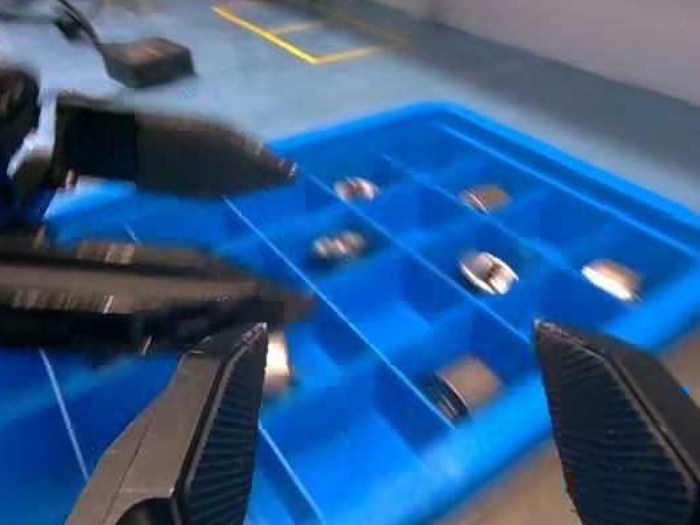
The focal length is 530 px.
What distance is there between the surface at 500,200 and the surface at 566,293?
roughly 8.4 cm

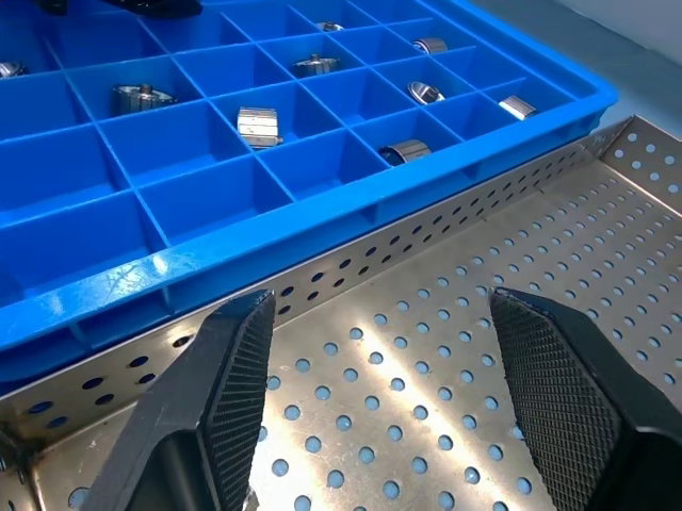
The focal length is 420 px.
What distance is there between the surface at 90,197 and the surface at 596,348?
roughly 23.1 cm

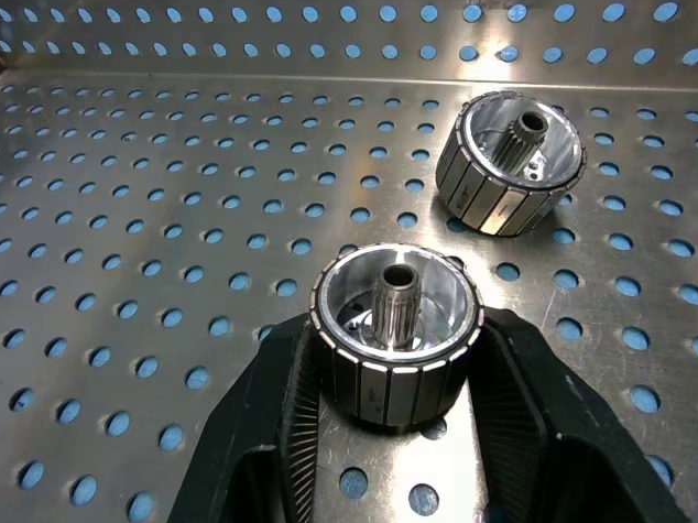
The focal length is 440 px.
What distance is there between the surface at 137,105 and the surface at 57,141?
roughly 3.9 cm

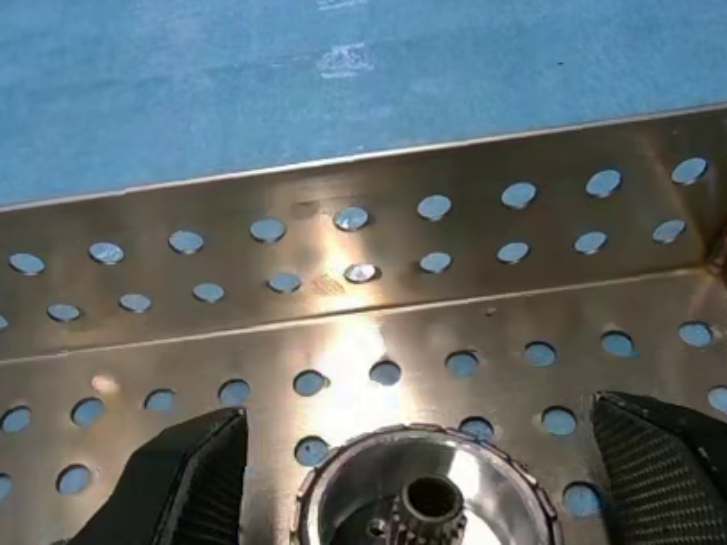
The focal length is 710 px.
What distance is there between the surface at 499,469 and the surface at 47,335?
roughly 9.6 cm

